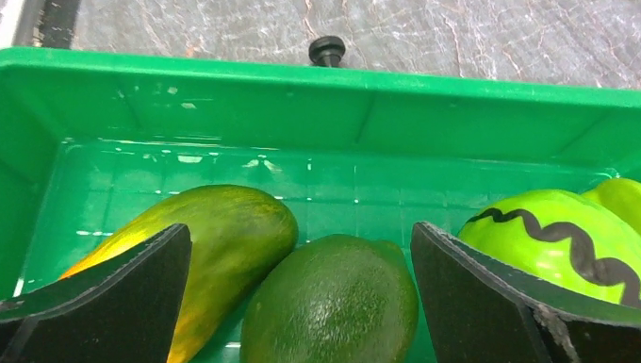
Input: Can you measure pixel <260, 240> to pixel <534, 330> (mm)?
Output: approximately 119 mm
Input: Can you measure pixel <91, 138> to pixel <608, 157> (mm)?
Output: approximately 305 mm
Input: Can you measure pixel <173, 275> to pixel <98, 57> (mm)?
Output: approximately 118 mm
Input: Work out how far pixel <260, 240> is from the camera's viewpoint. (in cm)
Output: approximately 17.3 cm
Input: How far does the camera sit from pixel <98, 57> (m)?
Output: approximately 0.183 m
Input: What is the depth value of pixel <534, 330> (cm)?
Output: approximately 7.2 cm
